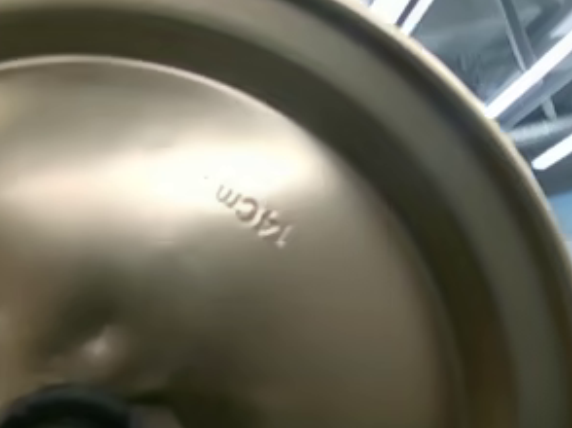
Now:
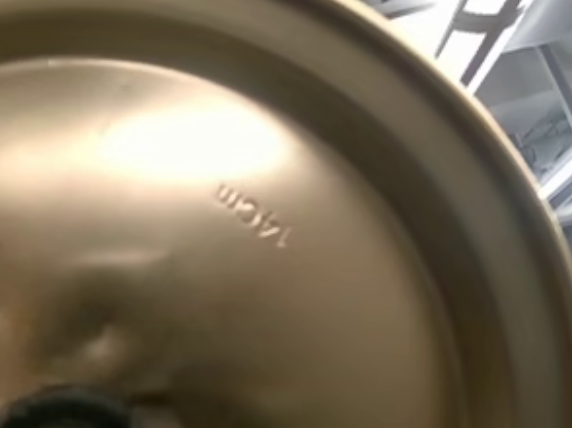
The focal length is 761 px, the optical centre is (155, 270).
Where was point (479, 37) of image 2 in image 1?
out of view
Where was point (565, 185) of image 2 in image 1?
[506, 113]
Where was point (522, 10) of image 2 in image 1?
out of view
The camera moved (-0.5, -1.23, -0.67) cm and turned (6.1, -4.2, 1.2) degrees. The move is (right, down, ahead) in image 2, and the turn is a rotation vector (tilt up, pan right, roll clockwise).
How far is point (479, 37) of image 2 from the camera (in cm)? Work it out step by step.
In image 1: out of view, so can't triangulate
Depth ≈ 214.3 cm
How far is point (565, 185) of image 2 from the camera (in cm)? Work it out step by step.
In image 1: (506, 113)
Lens distortion: small
With the camera's turn undone = (506, 113) rotated by (-6.1, 4.2, -1.2) degrees = (567, 184)
Parallax in x = 567 − 565 = 2 px, too small to triangulate
Depth ≈ 470.8 cm
